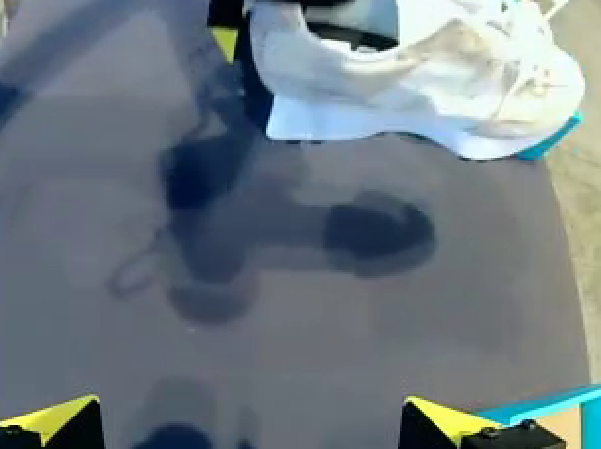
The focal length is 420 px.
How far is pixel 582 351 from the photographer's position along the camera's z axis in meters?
0.552

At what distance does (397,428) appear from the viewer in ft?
1.425

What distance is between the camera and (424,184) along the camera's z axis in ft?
1.915

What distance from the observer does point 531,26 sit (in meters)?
0.243

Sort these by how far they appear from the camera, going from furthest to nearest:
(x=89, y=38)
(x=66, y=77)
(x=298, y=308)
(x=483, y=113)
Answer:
(x=89, y=38)
(x=66, y=77)
(x=298, y=308)
(x=483, y=113)

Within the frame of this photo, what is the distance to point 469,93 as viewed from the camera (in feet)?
0.839

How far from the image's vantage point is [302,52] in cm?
23.4

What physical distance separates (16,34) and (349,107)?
0.613m

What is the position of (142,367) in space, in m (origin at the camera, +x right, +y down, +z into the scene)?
(-0.163, 0.149, 0.393)

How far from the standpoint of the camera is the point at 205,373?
40.8cm

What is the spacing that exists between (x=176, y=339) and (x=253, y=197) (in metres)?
0.193

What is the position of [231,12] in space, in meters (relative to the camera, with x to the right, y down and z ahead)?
(-0.039, -0.131, 0.229)

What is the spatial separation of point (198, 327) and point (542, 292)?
516mm

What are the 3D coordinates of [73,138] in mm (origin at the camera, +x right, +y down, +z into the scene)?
(-291, -117, 475)

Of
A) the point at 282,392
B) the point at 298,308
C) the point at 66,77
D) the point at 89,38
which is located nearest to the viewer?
the point at 282,392

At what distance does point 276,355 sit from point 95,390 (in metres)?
0.201

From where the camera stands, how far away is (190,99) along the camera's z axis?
0.542 m

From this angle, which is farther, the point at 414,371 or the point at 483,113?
the point at 414,371

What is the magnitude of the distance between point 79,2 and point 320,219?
563mm

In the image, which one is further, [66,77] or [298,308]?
[66,77]

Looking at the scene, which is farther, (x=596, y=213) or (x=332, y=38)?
(x=596, y=213)

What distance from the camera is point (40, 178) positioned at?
442 mm

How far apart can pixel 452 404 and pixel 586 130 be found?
8.434ft
